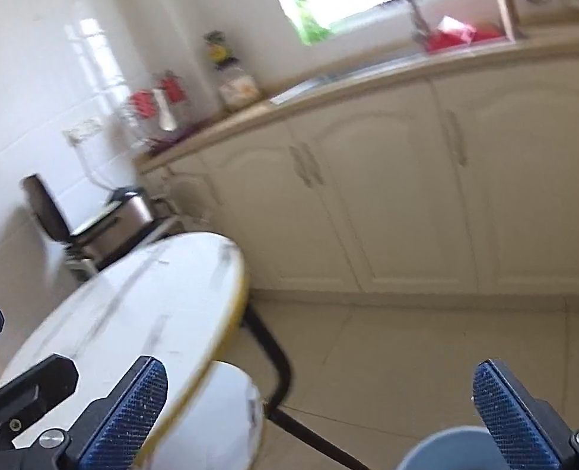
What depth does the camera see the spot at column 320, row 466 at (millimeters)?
853 mm
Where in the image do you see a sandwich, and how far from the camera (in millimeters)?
not in view
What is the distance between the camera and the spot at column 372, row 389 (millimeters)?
1013 mm
